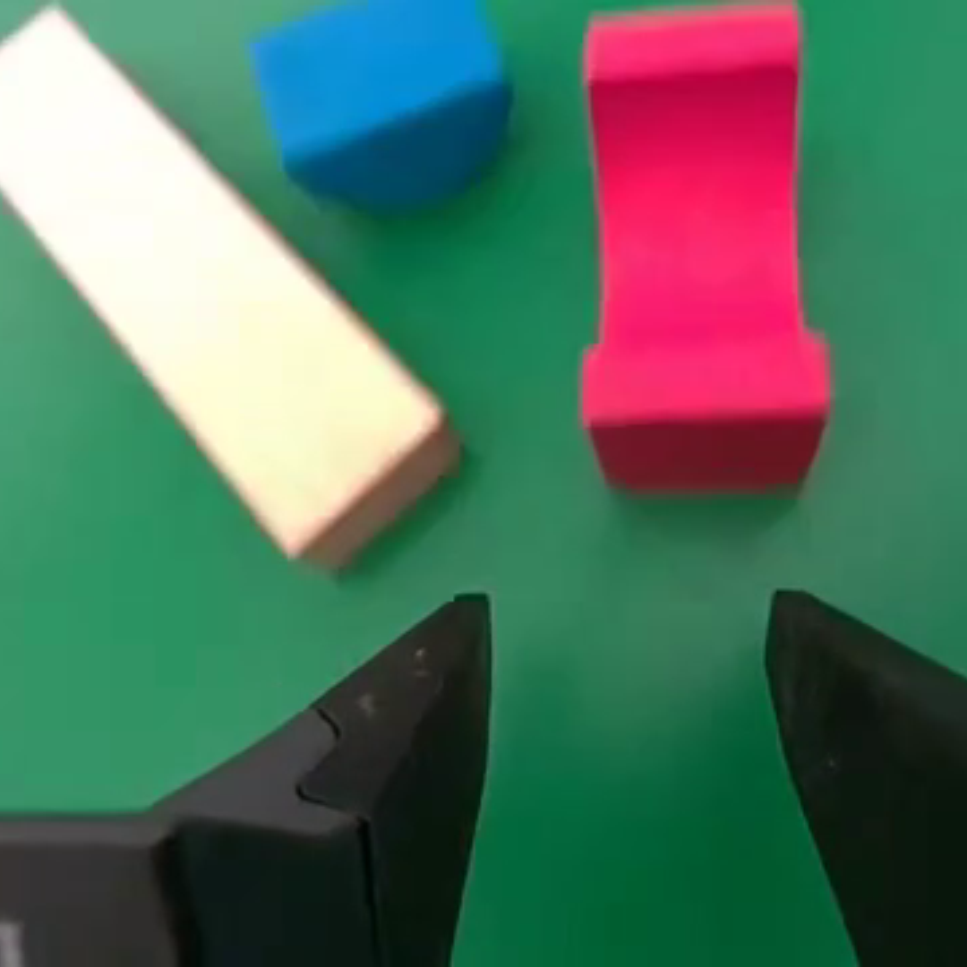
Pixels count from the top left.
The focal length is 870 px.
From the viewpoint of someone standing in front of the camera but facing toward the lens, on which side, right or left, does the cream bar sit relative to the pink arch-shaped block near (697, 269)?
right
Project the centers of the pink arch-shaped block near (697, 269) and the cream bar onto the image's horizontal axis. Which end of the resulting interval, right or left, comes from the pink arch-shaped block near (697, 269)?
right
With y pointing up, when moving the mouse from the cream bar to the blue block near (385, 98), is the vertical offset negative or positive?
positive
